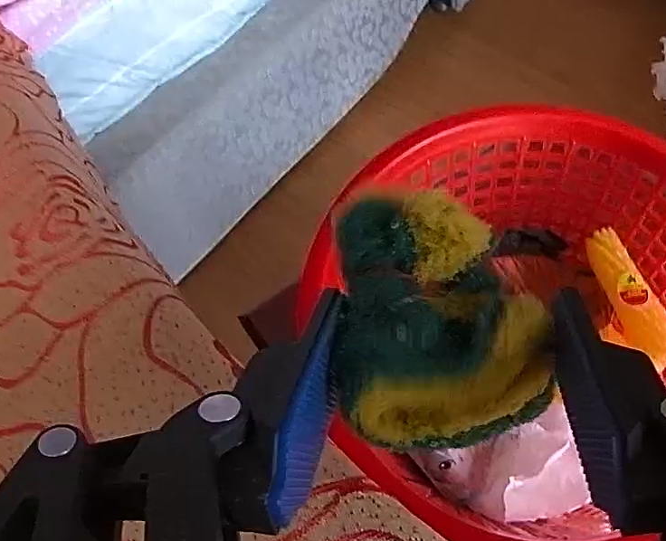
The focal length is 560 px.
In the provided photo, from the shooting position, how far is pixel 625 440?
6.8cm

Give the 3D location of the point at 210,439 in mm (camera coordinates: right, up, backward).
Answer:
(-18, -24, -76)

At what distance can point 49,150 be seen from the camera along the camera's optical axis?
210 mm

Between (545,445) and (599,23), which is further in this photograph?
(599,23)

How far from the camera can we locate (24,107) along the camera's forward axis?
0.752 feet

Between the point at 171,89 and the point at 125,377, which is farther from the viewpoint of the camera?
the point at 171,89

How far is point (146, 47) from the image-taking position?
649 mm

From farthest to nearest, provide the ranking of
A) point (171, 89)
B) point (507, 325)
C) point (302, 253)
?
point (302, 253) → point (171, 89) → point (507, 325)

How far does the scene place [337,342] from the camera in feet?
0.366

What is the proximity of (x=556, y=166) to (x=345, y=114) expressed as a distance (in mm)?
758

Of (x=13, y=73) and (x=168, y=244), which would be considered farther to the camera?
(x=168, y=244)

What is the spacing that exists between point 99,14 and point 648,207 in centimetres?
61.5

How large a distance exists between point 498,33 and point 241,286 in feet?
2.431

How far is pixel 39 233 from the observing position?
17.9 cm

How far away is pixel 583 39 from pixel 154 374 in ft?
3.872

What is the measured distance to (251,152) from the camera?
805 mm

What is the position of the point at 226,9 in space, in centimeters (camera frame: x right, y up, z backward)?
(-15.9, 34.9, -70.3)

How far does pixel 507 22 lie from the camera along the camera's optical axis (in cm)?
107.8

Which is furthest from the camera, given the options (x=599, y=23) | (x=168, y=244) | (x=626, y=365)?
(x=599, y=23)

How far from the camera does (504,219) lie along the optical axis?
0.300m

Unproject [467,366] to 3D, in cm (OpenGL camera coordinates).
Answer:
(2.5, -1.9, -10.3)

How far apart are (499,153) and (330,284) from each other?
0.111 meters

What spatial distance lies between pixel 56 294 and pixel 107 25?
0.551 m
